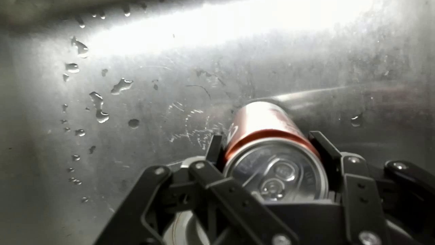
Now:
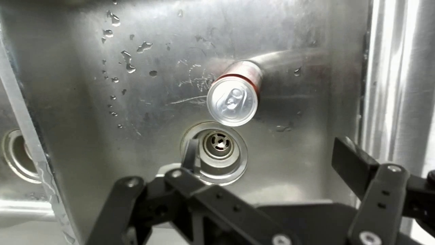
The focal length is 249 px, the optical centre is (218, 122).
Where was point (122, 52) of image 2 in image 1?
[91, 94]
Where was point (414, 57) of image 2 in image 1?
out of view
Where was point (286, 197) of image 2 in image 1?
out of view
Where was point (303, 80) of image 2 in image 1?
[368, 133]
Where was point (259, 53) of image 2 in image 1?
[293, 92]
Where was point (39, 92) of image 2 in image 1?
out of view
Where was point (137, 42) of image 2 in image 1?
[112, 79]
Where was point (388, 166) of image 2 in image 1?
on the gripper
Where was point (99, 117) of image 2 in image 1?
[51, 189]
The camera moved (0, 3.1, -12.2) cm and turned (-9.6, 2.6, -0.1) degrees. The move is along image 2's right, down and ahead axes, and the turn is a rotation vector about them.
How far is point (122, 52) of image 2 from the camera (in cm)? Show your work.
Same point in image 1: (91, 94)
Lens distortion: small
Corrected for the turn = (91, 94) rotated by (9.6, -2.6, 0.1) degrees = (72, 49)
Parallax in x = 72 - 122 = -50 px
Pixels from centre = 72 - 218 = -146 px
Depth = (focal length · move right - pixels from centre · move ahead) / parallax = (249 · 0 - (-146) · (-12.2)) / (-50) = (0 - 1781.2) / (-50) = -1781.2 / (-50) = 35.6 cm
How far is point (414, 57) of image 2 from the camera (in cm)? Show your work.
Same point in image 1: out of view, so can't triangulate
Depth ≈ 18.1 cm
